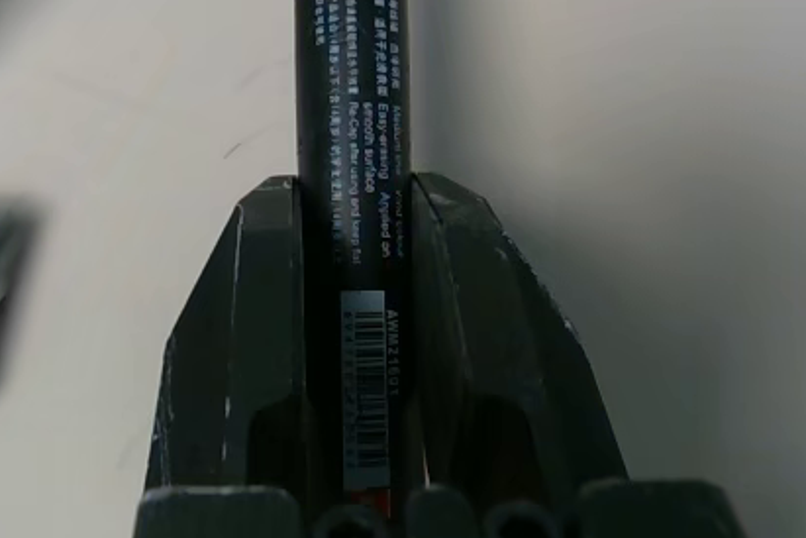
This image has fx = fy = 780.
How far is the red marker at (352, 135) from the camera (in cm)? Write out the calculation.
Actual size ≈ 1.6 cm
Opposite edges: (299, 137), (409, 134)
Size in the image = √((409 − 299)² + (137 − 134)²) = 110 px
Depth = focal length × actual size ÷ size in the image = 780 × 1.6 ÷ 110 = 11.3 cm
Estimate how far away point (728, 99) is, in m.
0.158
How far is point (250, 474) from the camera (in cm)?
7.2
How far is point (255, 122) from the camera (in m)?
0.170
